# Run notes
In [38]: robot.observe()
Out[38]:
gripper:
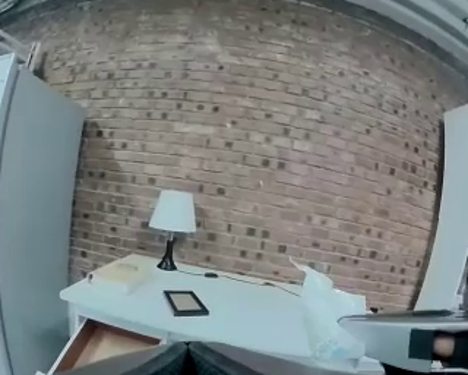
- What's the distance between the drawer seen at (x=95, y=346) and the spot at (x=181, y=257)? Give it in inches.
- 24.3 inches
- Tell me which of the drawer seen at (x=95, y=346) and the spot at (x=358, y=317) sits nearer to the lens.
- The spot at (x=358, y=317)
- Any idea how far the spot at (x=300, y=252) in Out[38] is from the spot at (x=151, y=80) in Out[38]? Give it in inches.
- 48.3 inches
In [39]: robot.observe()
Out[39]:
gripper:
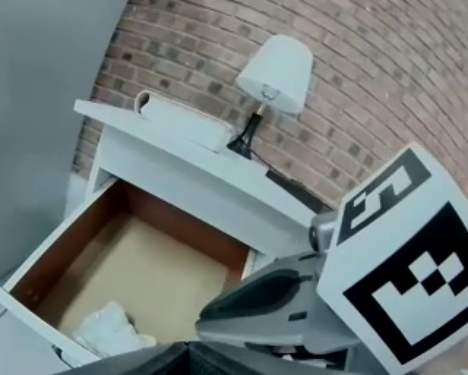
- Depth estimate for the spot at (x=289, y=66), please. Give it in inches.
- 23.9 inches
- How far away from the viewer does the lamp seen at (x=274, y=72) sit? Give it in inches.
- 23.6 inches
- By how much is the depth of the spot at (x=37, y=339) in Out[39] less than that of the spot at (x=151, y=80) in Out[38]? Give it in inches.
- 29.3 inches
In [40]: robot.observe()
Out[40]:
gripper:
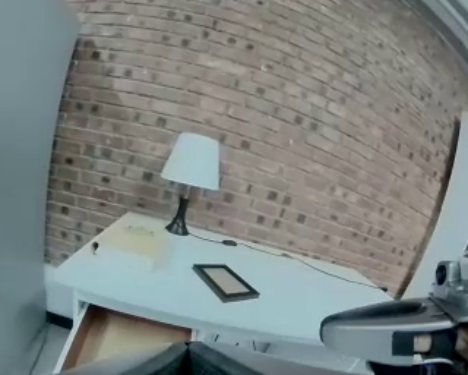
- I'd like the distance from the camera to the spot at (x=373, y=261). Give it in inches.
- 48.3 inches
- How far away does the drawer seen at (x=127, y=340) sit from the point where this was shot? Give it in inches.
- 17.6 inches
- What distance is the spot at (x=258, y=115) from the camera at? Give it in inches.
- 38.5 inches
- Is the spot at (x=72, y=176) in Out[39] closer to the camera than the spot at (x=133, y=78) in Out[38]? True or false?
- True
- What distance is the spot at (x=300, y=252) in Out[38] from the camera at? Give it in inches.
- 45.1 inches
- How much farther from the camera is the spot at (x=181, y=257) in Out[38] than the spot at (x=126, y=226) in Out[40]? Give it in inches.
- 20.0 inches
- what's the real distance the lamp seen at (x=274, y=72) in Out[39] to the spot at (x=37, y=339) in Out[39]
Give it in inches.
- 42.0 inches
